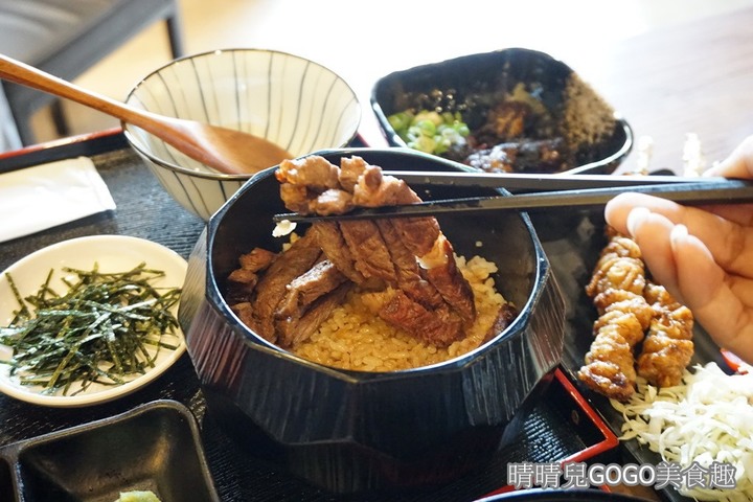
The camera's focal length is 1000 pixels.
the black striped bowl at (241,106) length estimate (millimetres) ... 117
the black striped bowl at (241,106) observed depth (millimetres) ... 521
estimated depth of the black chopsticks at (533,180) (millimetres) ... 369
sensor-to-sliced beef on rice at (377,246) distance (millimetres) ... 375
